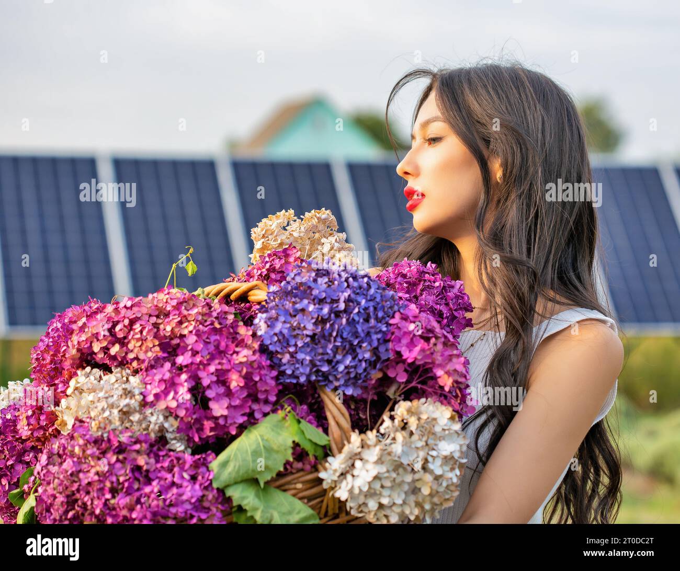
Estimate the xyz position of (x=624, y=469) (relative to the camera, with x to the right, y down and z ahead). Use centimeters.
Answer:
(337, 218, 936)

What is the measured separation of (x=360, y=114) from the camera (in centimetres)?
3609

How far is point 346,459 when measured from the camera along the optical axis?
1.53 meters

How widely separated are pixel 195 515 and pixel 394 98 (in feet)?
6.59

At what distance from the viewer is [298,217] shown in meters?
2.25

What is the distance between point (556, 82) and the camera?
8.92ft

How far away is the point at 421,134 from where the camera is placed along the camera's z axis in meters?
2.57

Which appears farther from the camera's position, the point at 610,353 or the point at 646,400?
the point at 646,400

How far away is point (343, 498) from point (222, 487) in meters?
0.24

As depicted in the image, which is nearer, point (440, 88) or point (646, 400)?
point (440, 88)

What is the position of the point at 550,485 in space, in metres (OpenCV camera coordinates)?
(0.55, 0.53, 2.08)

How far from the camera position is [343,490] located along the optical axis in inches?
59.5

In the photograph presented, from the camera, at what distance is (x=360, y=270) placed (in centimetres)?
179

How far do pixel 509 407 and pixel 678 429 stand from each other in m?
8.50

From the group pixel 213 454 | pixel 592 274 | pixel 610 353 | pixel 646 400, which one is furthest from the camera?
pixel 646 400

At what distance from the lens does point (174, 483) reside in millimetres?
1532

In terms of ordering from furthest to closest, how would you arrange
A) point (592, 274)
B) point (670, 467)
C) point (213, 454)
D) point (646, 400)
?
1. point (646, 400)
2. point (670, 467)
3. point (592, 274)
4. point (213, 454)

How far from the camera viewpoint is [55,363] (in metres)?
1.92

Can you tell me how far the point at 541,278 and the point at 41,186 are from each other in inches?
336

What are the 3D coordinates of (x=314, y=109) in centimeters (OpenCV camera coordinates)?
(-84, -573, 2567)

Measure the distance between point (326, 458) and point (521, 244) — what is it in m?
1.15

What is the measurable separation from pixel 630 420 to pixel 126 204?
6.51 meters

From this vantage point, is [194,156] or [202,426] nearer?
[202,426]
